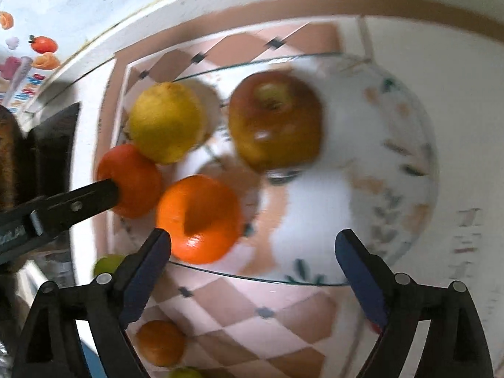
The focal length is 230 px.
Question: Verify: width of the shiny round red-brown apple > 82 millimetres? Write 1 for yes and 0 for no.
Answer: 0

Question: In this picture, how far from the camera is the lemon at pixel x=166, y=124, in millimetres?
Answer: About 142 millimetres.

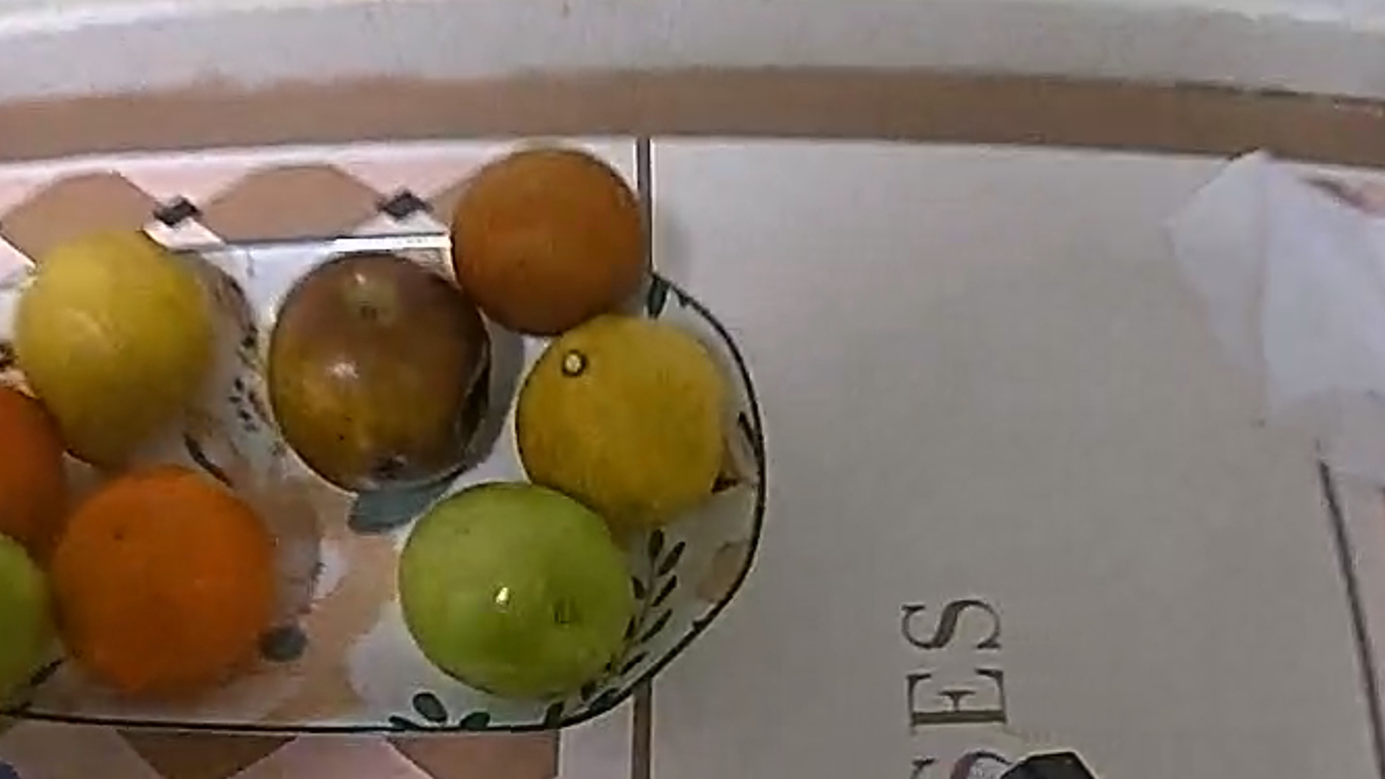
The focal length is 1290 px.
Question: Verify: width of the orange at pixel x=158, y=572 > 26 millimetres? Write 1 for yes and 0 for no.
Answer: 1

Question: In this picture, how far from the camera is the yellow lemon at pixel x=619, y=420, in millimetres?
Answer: About 316 millimetres.

